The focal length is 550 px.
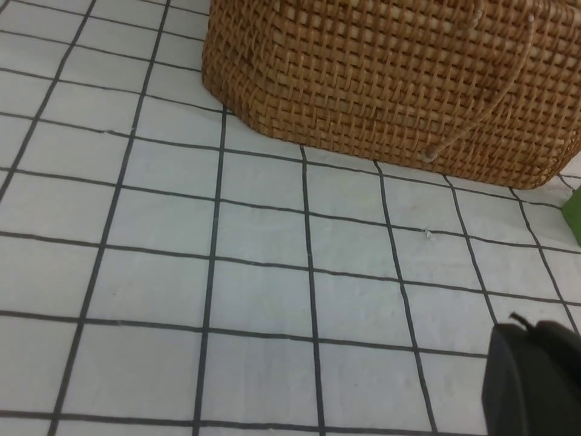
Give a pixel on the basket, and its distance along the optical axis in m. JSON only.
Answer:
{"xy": [425, 85], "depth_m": 0.296}

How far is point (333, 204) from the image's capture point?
297 mm

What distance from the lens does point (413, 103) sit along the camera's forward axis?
304mm

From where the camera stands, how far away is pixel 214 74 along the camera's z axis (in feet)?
1.086

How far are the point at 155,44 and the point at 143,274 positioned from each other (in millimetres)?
189

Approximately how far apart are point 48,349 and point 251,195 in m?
0.124

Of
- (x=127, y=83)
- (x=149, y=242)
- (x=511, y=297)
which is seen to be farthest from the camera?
(x=127, y=83)

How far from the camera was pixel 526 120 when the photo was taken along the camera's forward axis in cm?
31.1

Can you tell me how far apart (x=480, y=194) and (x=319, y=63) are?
0.426 ft

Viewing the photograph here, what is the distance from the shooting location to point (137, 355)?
0.684ft

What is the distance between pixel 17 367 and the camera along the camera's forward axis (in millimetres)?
194

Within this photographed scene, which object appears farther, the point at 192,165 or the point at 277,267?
the point at 192,165

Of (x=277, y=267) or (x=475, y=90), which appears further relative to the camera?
(x=475, y=90)

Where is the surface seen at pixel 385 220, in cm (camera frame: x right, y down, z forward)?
(5.3, 0.1, 29.9)

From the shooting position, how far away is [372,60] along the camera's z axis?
28.6 cm

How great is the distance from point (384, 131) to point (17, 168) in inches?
7.52

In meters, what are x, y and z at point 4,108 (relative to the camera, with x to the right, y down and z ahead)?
(-0.145, -0.056, 0.285)

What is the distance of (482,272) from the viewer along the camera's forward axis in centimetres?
28.8
